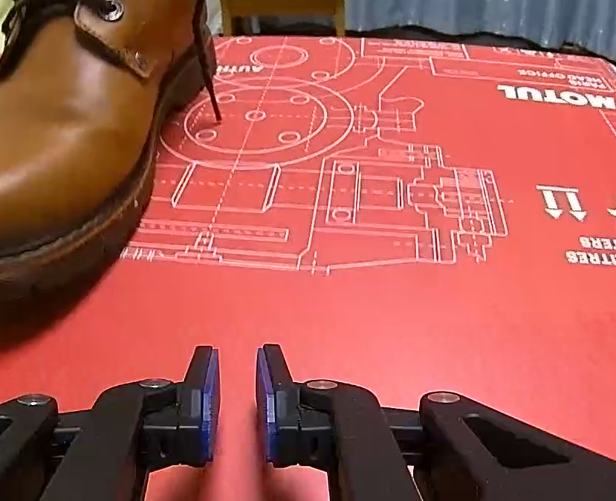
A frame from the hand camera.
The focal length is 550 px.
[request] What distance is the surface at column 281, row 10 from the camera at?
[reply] That's 159.3 centimetres.
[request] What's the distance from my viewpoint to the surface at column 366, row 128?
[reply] 30.8 centimetres or so.
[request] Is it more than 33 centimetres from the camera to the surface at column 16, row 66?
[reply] no
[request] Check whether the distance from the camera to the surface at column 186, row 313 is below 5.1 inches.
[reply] no
